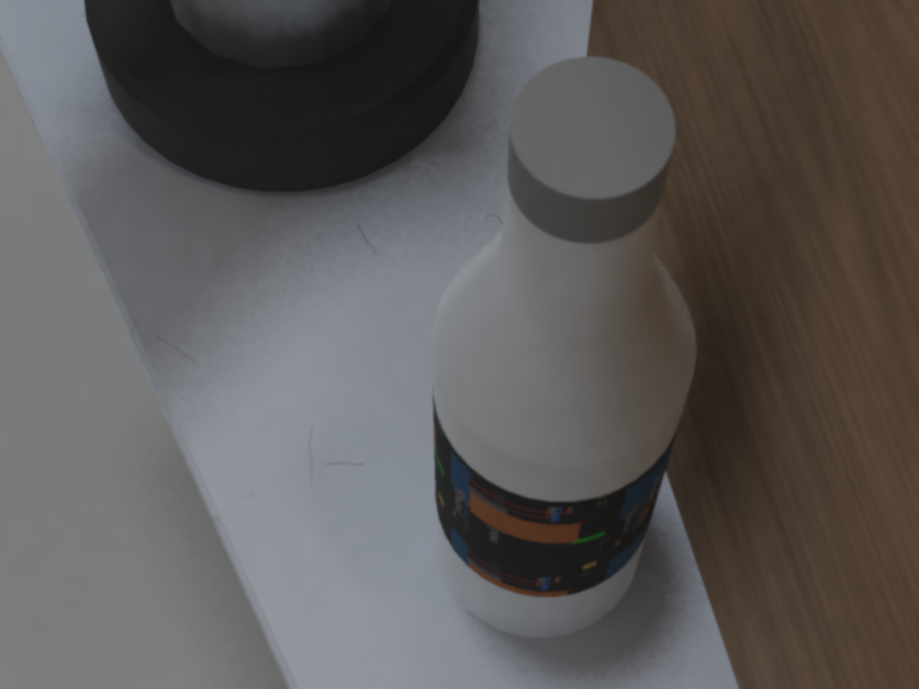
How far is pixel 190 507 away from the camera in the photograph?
1332 mm

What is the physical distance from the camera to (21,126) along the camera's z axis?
1466mm

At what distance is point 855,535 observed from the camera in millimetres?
380

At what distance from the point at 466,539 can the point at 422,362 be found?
10.0cm

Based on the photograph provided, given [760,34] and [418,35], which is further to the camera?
[418,35]

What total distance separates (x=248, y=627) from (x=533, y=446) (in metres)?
0.927

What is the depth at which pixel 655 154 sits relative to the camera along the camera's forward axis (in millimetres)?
329

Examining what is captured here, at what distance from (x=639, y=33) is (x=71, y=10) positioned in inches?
9.56

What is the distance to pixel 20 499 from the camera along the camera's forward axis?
1334mm

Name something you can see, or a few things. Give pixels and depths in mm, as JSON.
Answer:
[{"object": "bottle", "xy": [562, 360], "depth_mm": 380}]

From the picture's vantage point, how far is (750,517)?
0.463m

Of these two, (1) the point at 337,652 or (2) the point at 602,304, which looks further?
(1) the point at 337,652

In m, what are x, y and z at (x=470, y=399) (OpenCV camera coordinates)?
(0.002, 0.012, 0.402)

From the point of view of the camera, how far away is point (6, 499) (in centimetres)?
133.4

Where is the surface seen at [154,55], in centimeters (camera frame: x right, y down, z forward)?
(-9.5, -9.0, 57.0)

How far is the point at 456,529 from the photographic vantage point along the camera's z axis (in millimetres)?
479

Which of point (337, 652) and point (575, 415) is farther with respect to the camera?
point (337, 652)

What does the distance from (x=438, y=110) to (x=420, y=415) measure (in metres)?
0.101
